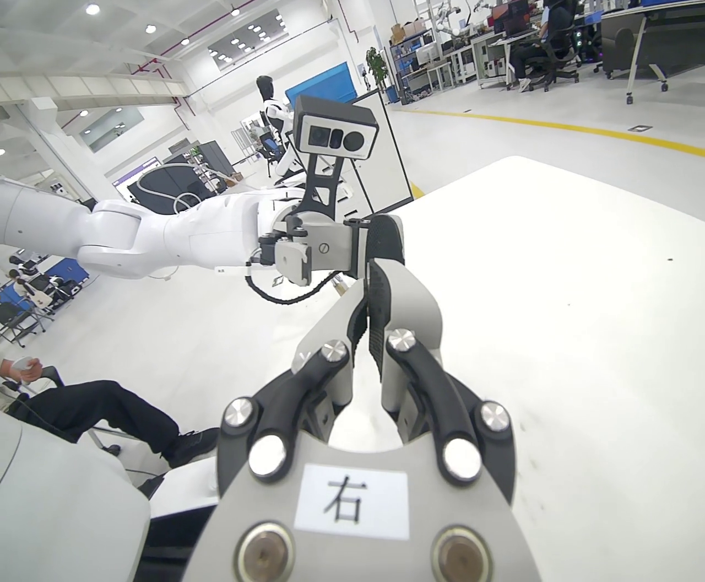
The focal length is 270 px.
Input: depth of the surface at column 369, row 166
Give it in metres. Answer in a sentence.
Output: The depth of the surface at column 369, row 166 is 2.09 meters.
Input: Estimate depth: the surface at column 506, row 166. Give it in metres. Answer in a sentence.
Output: From the lens, the surface at column 506, row 166 is about 0.61 meters away.
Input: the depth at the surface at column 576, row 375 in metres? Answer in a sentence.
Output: Seen from the camera, the surface at column 576, row 375 lies at a depth of 0.24 meters.
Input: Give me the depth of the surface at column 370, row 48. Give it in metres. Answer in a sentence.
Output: Measured from the camera, the surface at column 370, row 48 is 5.83 meters away.
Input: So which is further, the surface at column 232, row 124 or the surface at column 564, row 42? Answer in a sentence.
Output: Out of the surface at column 232, row 124 and the surface at column 564, row 42, the one further from the camera is the surface at column 232, row 124.
